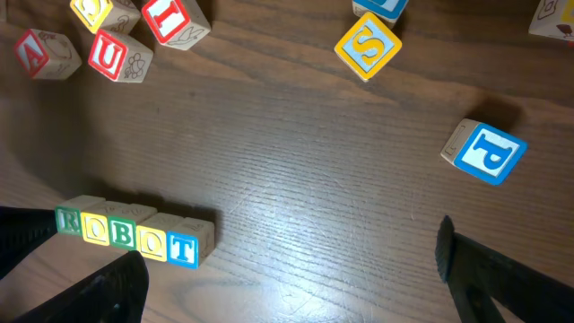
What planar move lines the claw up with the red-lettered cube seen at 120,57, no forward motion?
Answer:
left by 12.3 cm, up by 5.1 cm
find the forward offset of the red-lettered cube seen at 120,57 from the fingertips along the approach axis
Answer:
15.6 cm
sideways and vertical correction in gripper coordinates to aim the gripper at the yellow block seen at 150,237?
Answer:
left by 11.6 cm, down by 9.2 cm
